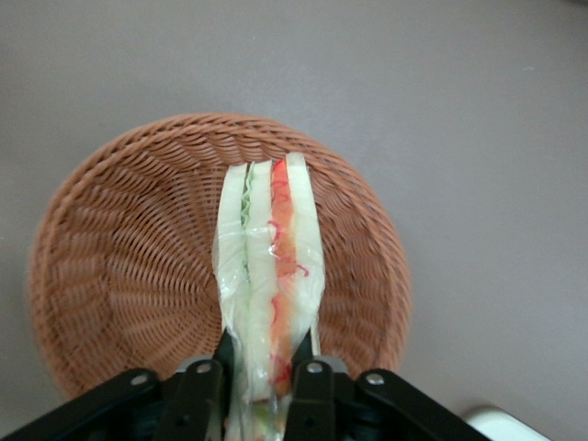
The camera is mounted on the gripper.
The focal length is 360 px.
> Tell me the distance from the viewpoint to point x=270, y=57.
29.7 cm.
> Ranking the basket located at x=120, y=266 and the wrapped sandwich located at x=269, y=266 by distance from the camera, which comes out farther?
The basket.
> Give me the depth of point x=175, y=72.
29.8 cm.
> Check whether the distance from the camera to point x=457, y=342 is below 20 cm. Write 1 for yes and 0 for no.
0
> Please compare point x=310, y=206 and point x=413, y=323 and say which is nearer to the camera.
Point x=310, y=206.
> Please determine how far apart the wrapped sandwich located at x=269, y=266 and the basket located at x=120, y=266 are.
21.7 cm.
